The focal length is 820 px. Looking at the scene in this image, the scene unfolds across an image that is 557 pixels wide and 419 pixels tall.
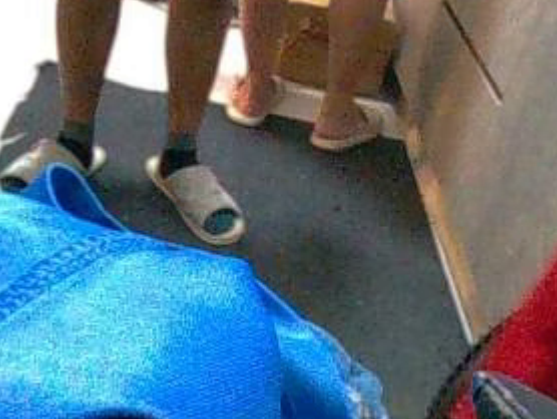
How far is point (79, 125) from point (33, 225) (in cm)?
110.3

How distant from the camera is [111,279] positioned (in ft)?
0.42

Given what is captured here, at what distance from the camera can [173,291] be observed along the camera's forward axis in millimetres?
125

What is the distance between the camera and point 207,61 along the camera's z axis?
1187 millimetres

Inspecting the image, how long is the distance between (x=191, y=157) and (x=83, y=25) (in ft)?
0.85

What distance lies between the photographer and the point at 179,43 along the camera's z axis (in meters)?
1.17

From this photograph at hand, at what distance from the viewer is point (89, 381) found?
0.10 metres

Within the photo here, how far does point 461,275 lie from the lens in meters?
1.29

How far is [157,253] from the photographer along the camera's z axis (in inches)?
5.58

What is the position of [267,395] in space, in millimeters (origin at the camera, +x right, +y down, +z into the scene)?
(-2, 28, 120)

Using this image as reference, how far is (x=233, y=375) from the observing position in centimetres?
11.4

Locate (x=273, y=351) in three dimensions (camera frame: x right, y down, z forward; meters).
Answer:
(-0.001, 0.023, 0.130)

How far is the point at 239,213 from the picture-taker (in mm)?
1256

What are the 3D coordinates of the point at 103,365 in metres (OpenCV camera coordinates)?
(-0.023, 0.020, 0.103)

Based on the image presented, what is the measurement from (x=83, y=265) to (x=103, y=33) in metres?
1.06
